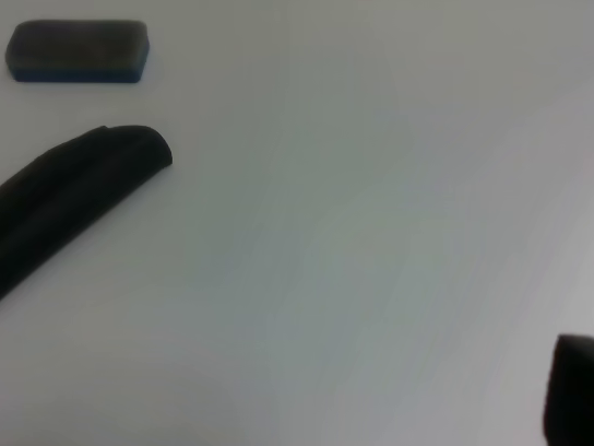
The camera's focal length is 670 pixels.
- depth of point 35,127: 52.4 centimetres
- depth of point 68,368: 40.0 centimetres
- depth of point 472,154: 48.9 centimetres
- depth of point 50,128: 52.2 centimetres
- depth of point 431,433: 36.6 centimetres
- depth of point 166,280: 43.4 centimetres
